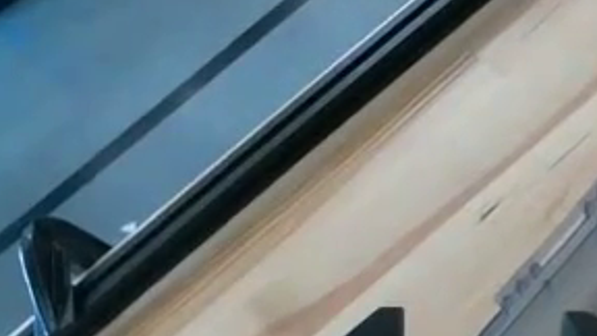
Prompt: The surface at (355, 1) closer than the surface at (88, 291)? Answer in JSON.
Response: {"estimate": false}

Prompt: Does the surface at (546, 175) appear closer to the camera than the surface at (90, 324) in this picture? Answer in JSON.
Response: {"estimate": true}

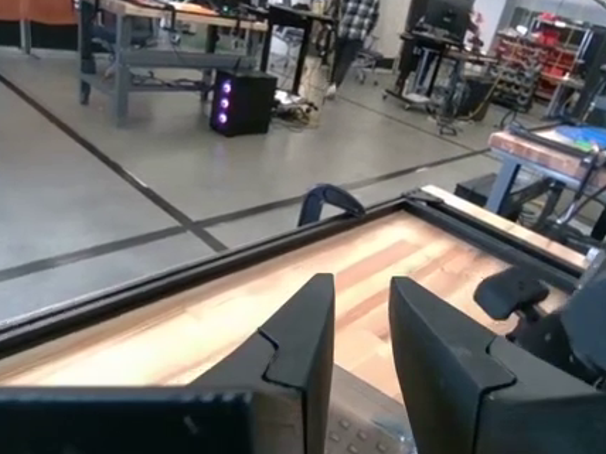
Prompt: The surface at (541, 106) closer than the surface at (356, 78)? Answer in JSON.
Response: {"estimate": true}

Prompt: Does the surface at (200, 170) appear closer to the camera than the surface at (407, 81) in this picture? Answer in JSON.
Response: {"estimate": true}

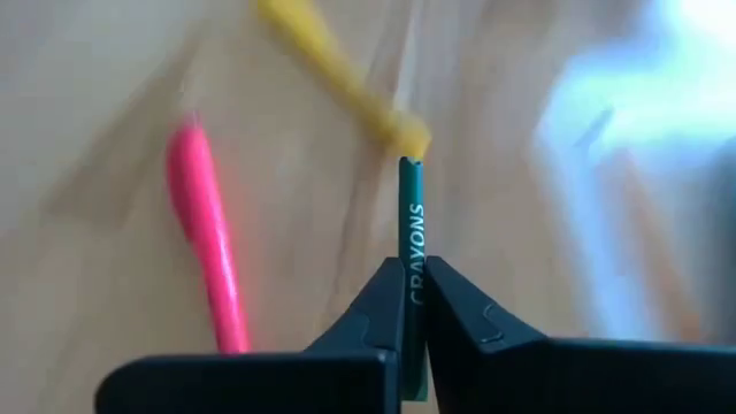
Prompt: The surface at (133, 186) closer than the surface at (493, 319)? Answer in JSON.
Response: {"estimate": false}

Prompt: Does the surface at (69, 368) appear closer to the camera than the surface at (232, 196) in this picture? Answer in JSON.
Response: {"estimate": true}

